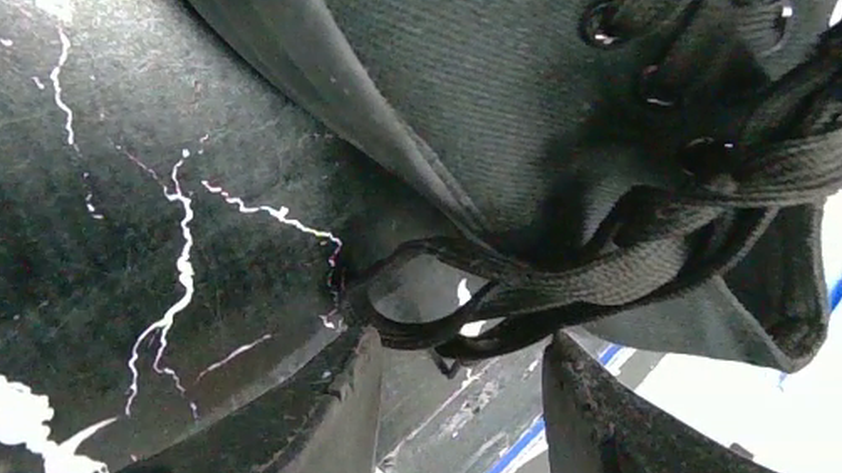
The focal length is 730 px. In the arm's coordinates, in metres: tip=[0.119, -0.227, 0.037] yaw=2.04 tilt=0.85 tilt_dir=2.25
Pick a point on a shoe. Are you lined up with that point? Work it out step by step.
Shoe: at (525, 7)
Going straight down, the gripper lands at: (437, 325)
Error right in the picture ≈ 0.004 m
Error up in the picture ≈ 0.071 m
Picture right, in the arm's axes = (cos(yaw), sin(yaw)) = (cos(2.04), sin(2.04)) = (-0.452, 0.892)
Picture up, in the arm's axes = (-sin(yaw), cos(yaw)) = (-0.892, -0.452)
Move = error right × picture right + error up × picture up = 0.004 × (-0.452, 0.892) + 0.071 × (-0.892, -0.452) = (-0.065, -0.029) m
New position = tip + move = (0.119, -0.227) + (-0.065, -0.029) = (0.054, -0.256) m
Length of the move = √((-0.065)² + (-0.029)²) = 0.071 m
Lined up (within 0.02 m)? 0.071 ≥ 0.02, so no
